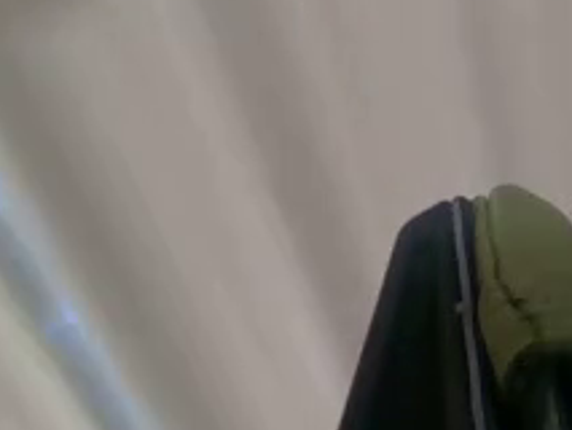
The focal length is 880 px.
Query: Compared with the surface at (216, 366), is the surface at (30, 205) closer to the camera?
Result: yes
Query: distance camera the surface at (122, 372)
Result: 80.1 cm
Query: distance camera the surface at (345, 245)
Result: 84.1 cm
